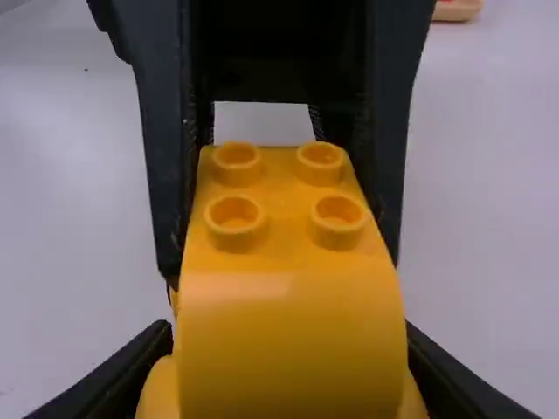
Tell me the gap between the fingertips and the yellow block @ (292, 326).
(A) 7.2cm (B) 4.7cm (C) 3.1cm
B
